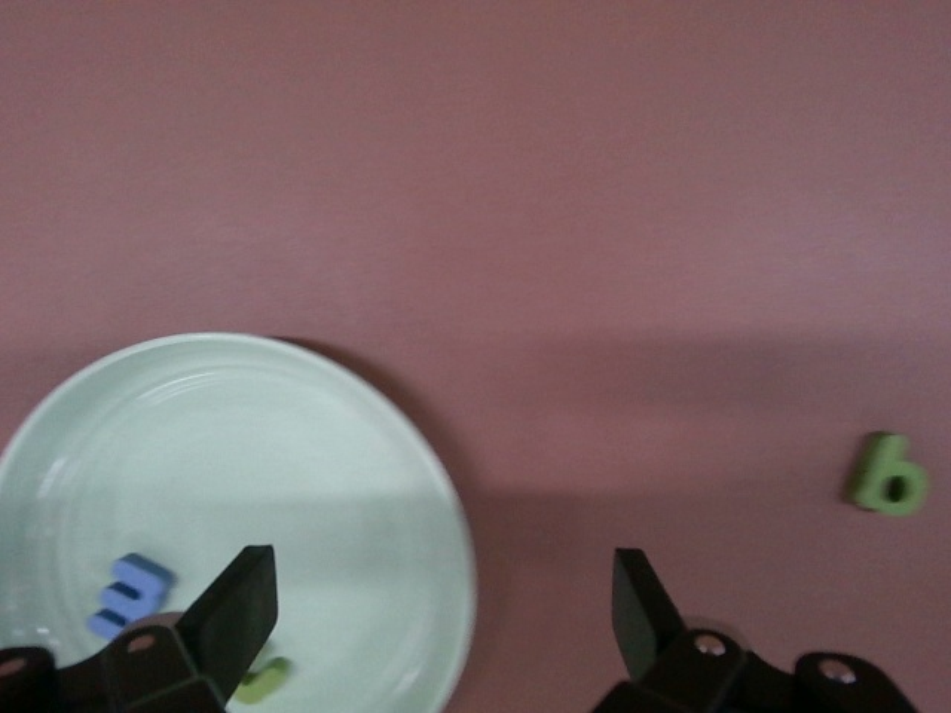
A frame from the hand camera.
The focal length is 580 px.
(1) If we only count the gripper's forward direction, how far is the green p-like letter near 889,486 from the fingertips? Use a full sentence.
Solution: The axial distance from the jaws to the green p-like letter near 889,486 is 81 mm.
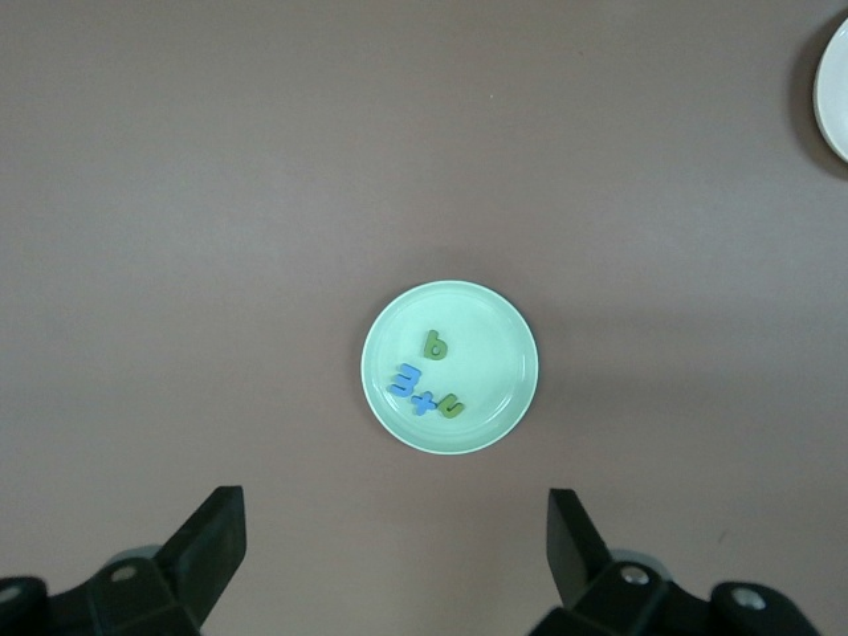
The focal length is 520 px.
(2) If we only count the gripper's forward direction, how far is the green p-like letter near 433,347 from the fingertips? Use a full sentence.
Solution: The axial distance from the jaws to the green p-like letter near 433,347 is 435 mm.
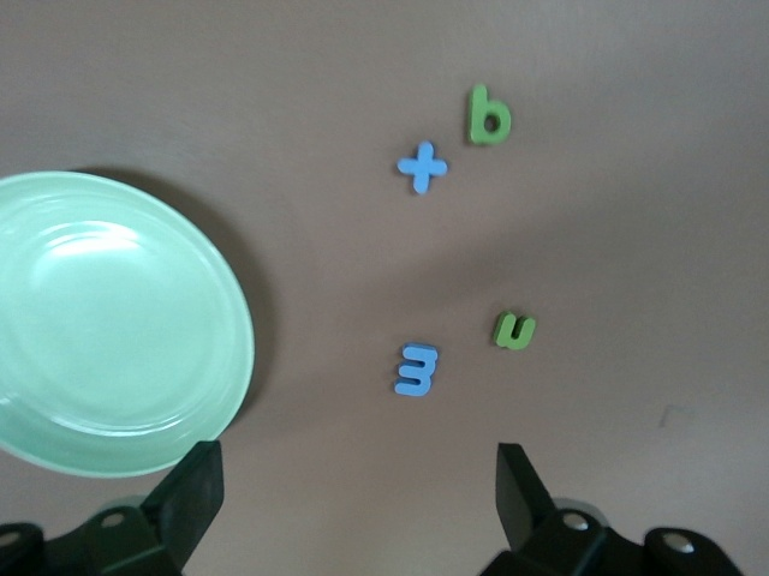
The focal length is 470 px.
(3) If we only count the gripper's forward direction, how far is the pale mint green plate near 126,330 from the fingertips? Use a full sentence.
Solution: The axial distance from the jaws to the pale mint green plate near 126,330 is 141 mm.
